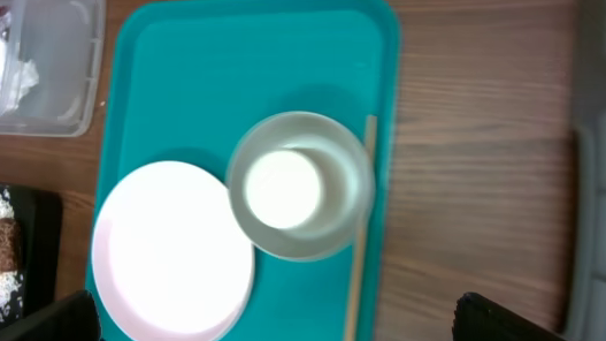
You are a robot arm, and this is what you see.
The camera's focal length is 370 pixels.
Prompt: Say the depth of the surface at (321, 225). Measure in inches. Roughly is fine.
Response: About 12 inches

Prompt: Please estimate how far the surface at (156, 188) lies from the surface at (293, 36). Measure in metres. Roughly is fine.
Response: About 0.21 metres

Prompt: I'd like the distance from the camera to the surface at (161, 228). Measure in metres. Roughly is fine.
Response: About 0.38 metres

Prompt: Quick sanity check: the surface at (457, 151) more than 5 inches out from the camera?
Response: Yes

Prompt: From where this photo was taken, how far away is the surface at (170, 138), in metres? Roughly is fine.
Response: About 0.39 metres

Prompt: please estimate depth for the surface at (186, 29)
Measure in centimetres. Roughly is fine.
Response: About 40 centimetres

